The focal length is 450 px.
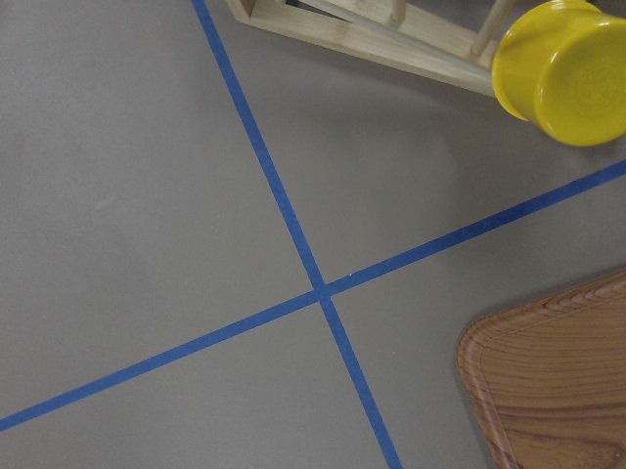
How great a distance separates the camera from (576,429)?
1.051ft

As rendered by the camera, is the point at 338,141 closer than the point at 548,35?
No

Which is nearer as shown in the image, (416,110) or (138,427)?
(416,110)

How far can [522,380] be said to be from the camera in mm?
326

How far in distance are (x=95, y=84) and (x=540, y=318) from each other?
15.57 inches

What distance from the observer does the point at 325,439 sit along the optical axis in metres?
0.359

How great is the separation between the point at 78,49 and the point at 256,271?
24.1cm

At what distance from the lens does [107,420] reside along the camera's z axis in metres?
0.383

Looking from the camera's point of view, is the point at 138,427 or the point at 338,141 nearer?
the point at 338,141

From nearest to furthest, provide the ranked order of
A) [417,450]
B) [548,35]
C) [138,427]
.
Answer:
[548,35]
[417,450]
[138,427]

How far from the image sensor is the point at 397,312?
350 millimetres

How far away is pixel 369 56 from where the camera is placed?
0.324 metres

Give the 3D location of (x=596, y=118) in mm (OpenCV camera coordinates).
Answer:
(152, -63, 243)

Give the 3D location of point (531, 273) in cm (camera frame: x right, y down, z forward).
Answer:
(16.2, 2.7, 33.6)

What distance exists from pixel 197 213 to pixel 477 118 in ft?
0.755

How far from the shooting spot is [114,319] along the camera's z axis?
1.247 feet

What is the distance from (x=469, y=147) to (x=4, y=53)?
15.71 inches

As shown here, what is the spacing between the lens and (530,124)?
33.5cm

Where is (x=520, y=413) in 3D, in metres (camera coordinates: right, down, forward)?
(0.149, 0.128, 0.326)

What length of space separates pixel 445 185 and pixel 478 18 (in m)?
0.127

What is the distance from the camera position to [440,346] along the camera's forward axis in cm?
34.6

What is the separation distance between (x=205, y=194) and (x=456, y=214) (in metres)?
0.197

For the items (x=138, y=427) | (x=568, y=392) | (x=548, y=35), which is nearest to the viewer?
(x=548, y=35)
